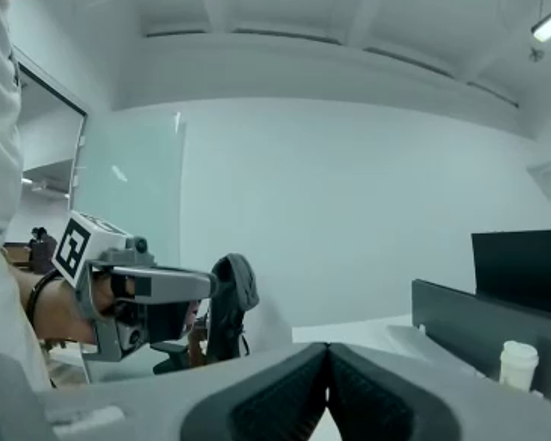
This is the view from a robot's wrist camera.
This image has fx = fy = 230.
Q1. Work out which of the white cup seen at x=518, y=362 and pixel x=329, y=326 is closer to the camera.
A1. the white cup seen at x=518, y=362

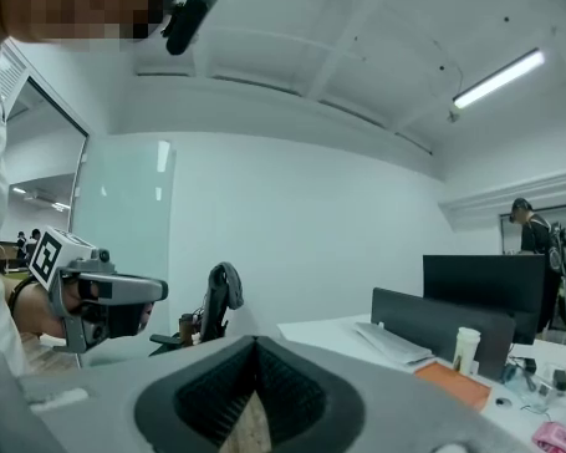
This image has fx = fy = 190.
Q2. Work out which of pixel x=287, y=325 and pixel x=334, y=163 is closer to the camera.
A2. pixel x=287, y=325

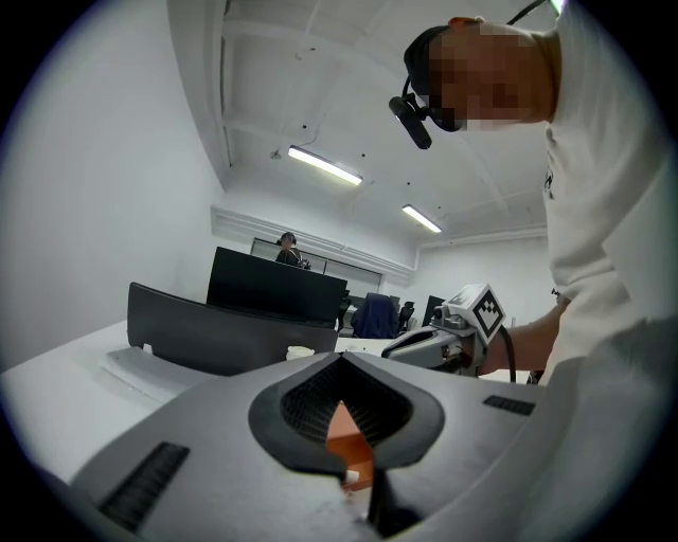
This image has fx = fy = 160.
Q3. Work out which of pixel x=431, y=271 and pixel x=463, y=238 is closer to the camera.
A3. pixel x=463, y=238

